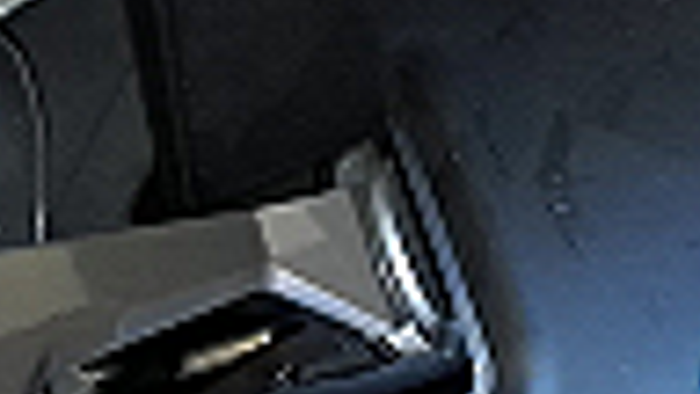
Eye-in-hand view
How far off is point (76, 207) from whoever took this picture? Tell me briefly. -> Looks like 51.5 cm.
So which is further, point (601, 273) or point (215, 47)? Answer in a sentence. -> It would be point (215, 47).
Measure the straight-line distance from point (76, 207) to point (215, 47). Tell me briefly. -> 17.2 cm
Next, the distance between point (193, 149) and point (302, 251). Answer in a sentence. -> They're about 26.6 cm apart.
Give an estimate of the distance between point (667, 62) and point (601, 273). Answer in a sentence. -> It's about 12.9 cm.
